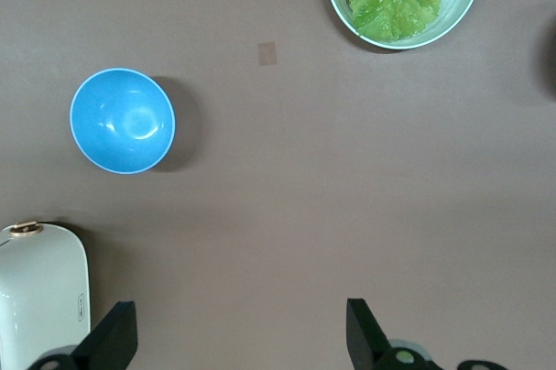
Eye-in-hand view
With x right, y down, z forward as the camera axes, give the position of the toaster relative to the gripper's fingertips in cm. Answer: -26.7, 8.1, 24.9
